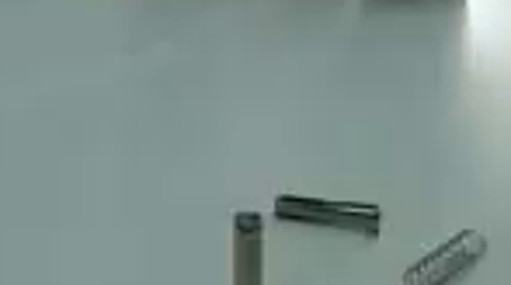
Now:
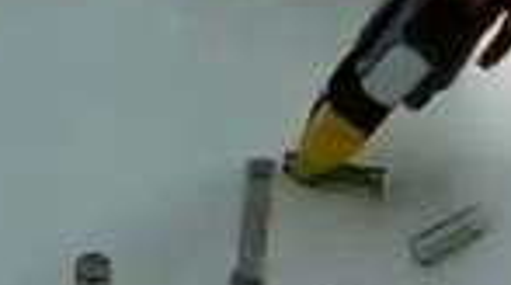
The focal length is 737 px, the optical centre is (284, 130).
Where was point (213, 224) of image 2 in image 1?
[208, 278]
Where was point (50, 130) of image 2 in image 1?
[39, 190]
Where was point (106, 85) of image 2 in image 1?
[93, 137]
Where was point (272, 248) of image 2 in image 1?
out of view
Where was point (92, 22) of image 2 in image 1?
[76, 71]
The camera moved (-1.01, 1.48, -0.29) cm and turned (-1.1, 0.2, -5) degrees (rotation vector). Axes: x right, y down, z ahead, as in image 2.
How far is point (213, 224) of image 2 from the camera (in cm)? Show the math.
Same point in image 1: (208, 278)
Lens distortion: small
With the camera's turn undone = (208, 278) rotated by (1.1, -0.2, 5) degrees = (194, 256)
Parallax in y = 256 - 224 = 32 px
Pixels from centre = 256 - 130 = 126 px
Depth = (focal length * move down - pixels from centre * move ahead) / parallax = (737 * 1.48 - 126 * (-0.29)) / 32 = (1090.76 - (-36.54)) / 32 = 1127.3 / 32 = 35.2 cm
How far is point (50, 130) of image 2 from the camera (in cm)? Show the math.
Same point in image 1: (39, 190)
Lens distortion: too large to triangulate
Depth by eye: about 41.7 cm
